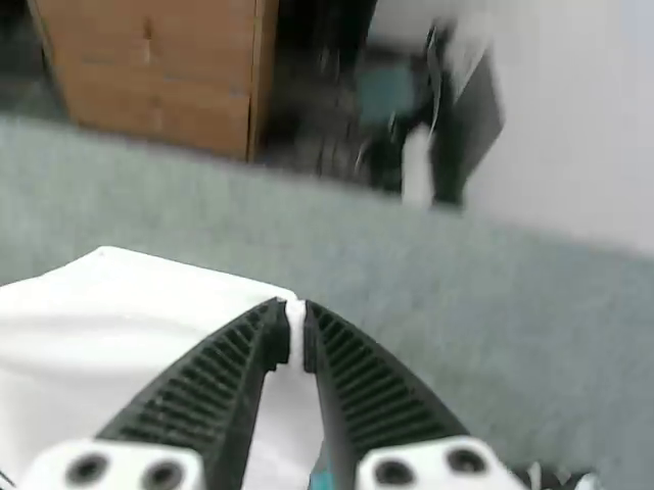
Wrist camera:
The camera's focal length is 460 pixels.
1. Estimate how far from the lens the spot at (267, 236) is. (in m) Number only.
0.411
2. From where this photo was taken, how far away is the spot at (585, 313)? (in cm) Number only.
42.1
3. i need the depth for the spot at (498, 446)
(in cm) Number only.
34.9
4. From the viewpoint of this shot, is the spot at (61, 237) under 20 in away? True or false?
True.
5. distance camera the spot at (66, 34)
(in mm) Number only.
1107
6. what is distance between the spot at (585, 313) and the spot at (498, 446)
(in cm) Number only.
15.5
